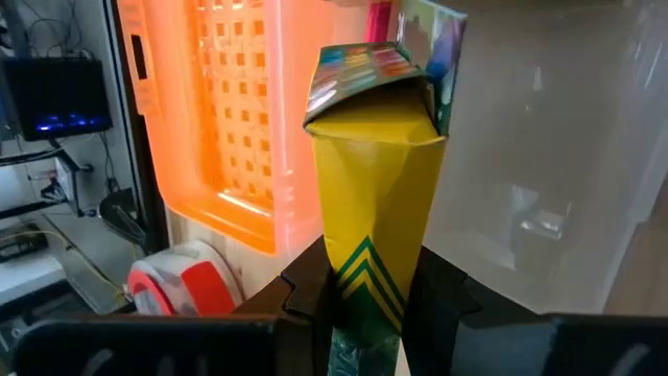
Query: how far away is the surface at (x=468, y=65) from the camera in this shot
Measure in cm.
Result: The surface at (x=468, y=65) sits about 13 centimeters away.
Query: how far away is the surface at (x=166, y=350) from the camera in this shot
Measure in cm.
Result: The surface at (x=166, y=350) sits about 4 centimeters away.
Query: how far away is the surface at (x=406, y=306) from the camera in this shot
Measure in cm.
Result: The surface at (x=406, y=306) sits about 8 centimeters away.
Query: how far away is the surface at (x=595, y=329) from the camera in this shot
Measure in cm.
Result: The surface at (x=595, y=329) sits about 3 centimeters away.
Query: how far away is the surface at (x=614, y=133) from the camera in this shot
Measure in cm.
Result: The surface at (x=614, y=133) sits about 11 centimeters away.
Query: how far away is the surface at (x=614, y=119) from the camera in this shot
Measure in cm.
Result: The surface at (x=614, y=119) sits about 11 centimeters away.
